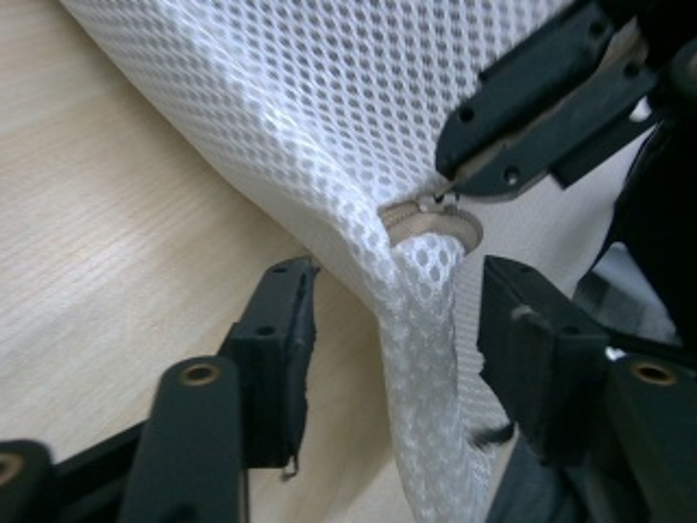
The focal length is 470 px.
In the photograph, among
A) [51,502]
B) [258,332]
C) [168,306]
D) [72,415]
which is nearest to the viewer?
[51,502]

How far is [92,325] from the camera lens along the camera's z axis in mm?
130

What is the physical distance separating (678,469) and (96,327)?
13.2 cm

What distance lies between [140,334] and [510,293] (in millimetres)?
103

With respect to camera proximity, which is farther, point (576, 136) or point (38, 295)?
point (38, 295)

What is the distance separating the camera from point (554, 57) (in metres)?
0.084

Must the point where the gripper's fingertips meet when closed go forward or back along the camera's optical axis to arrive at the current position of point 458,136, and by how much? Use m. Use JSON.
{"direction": "back", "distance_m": 0.021}

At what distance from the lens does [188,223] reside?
156 mm

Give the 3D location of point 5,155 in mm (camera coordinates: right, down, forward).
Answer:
(-99, -30, 138)

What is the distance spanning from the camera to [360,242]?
88mm

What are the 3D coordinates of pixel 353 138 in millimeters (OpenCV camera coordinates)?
(2, -37, 141)

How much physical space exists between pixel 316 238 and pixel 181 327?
0.203 feet

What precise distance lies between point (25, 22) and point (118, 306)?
104 millimetres

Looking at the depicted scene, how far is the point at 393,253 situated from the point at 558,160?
0.118ft

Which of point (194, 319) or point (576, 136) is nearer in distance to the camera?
point (576, 136)

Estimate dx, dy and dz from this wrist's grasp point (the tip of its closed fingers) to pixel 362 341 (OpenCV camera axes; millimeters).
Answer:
(-8, 21, 55)

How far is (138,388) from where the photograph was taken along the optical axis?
12.9cm

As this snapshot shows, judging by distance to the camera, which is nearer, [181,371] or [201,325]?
[181,371]

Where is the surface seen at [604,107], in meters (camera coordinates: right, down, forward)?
(0.045, -0.027, 0.082)

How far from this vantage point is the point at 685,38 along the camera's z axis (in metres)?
0.084

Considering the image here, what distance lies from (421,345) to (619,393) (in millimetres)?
36

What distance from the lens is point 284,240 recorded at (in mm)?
171

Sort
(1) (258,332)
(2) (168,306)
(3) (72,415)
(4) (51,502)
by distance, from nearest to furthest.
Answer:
1. (4) (51,502)
2. (1) (258,332)
3. (3) (72,415)
4. (2) (168,306)

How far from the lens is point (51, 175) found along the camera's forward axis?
142mm

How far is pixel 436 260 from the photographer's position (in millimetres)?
86

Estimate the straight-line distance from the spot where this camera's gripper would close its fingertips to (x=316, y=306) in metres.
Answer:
0.058

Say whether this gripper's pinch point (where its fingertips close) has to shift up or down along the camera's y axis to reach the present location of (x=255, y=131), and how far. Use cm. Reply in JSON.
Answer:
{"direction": "up", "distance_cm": 3.4}
